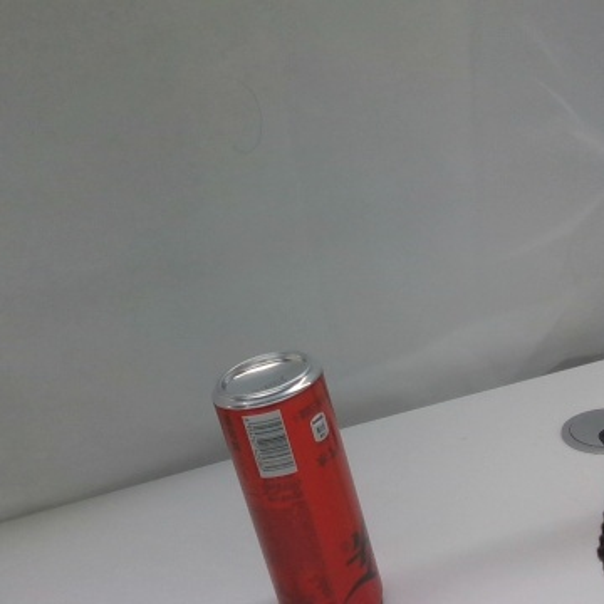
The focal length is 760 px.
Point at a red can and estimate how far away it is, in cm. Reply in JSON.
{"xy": [301, 489], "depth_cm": 34.7}
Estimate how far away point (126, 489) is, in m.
0.607
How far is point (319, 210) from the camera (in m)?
0.578
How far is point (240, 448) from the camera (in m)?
0.350
